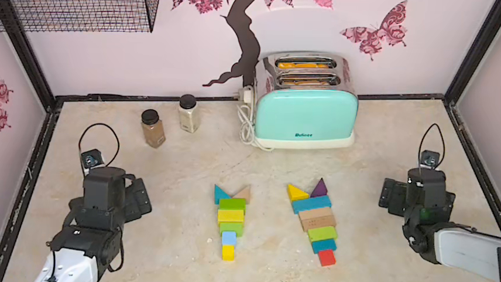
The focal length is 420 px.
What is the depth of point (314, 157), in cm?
110.6
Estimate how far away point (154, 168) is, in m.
1.09
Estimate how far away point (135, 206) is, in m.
0.78
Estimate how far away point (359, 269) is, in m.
0.92
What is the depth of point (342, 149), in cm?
111.2
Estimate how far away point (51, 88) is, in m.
1.25
